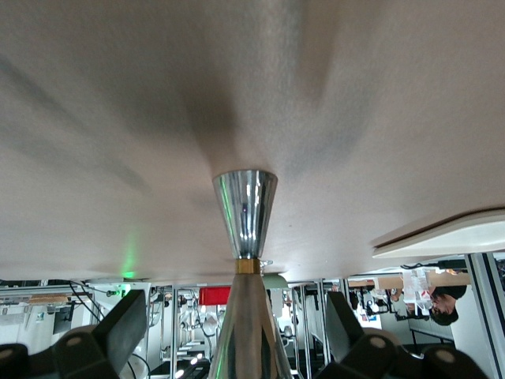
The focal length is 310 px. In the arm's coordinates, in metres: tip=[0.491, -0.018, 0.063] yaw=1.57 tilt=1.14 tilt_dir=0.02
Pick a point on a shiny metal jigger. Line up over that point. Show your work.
Shiny metal jigger: at (246, 229)
Where the gripper would land: (234, 279)
Gap right in the picture ≈ 0.009 m
Gap up in the picture ≈ 0.004 m
Picture right, in the arm's axes = (cos(yaw), sin(yaw)) = (cos(1.57), sin(1.57)) = (0.001, 1.000)
Picture up, in the arm's axes = (-sin(yaw), cos(yaw)) = (-1.000, 0.001)
Move = gap right × picture right + gap up × picture up = 0.009 × (0.001, 1.000) + 0.004 × (-1.000, 0.001) = (-0.004, 0.009) m
Goal = tip + move = (0.491, -0.018) + (-0.004, 0.009) = (0.487, -0.009) m
Distance to move = √((-0.004)² + 0.009²) = 0.010 m
Lined up before the move (within 0.02 m)? 0.010 < 0.02, so yes
